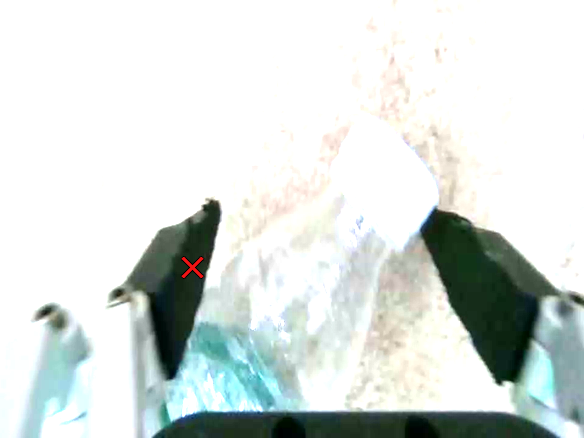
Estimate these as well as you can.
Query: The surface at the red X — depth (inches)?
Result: 4 in
